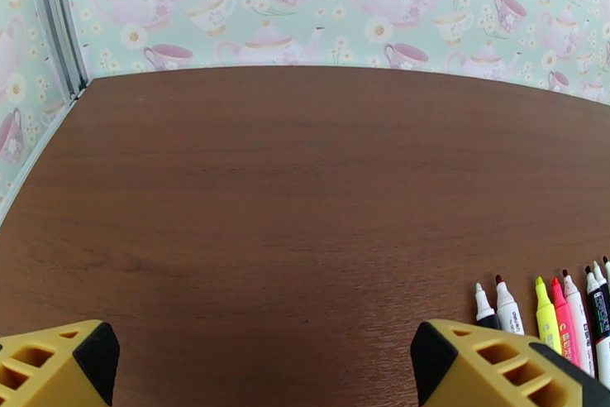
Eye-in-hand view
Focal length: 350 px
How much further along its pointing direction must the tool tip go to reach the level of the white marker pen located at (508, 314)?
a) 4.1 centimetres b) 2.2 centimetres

a

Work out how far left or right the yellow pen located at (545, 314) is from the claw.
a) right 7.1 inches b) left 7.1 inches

a

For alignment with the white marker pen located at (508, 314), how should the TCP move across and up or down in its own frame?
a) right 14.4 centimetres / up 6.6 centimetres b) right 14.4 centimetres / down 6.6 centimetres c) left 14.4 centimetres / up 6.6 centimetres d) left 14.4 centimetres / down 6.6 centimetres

b

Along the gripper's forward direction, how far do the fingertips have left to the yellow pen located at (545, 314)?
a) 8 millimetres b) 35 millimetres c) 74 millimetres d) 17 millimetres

b

